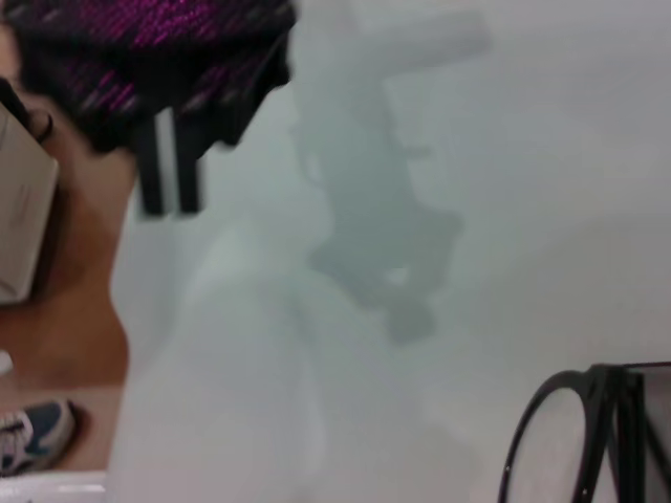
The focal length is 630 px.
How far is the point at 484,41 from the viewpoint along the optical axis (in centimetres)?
44.5

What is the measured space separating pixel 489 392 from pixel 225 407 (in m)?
0.136

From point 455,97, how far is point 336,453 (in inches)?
9.50

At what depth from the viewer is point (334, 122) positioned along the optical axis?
42.4cm

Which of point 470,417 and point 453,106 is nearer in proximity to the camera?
point 470,417

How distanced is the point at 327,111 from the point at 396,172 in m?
0.071

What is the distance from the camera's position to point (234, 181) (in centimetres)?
40.8

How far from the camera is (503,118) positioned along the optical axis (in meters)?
0.409

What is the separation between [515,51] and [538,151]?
87 millimetres

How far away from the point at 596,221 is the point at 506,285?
0.217 feet

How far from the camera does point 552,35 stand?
0.441 meters

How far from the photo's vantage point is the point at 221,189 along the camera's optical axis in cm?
40.6

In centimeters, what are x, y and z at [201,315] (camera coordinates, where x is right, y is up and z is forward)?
(-8.0, -3.5, 36.2)

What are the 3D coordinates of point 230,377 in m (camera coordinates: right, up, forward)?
(-0.061, -0.067, 0.342)

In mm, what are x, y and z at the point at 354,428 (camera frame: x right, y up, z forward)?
(6, -88, 321)

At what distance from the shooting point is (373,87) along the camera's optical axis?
1.427ft

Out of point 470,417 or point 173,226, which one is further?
point 173,226

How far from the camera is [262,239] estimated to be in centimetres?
38.3

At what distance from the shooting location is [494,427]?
313 mm

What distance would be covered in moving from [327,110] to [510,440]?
9.46 inches

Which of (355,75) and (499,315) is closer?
(499,315)
